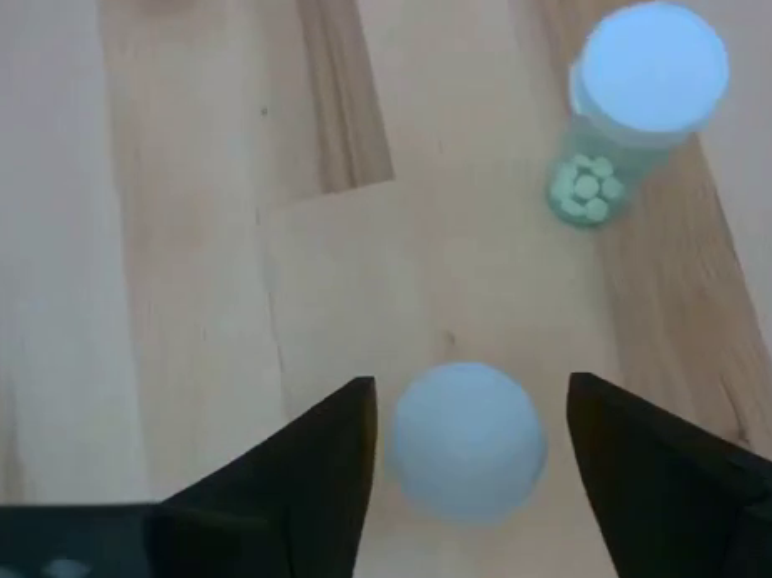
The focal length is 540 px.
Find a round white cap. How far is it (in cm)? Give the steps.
Position in the image: (463, 441)
Edges: (466, 363), (466, 522)
Apparent size = 522 - 363 = 159 px
True size ~ 2.6 cm
Depth = focal length * true size / apparent size = 540 * 2.6 / 159 = 8.8 cm
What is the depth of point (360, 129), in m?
0.168
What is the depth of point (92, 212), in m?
0.171
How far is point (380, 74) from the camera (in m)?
0.170
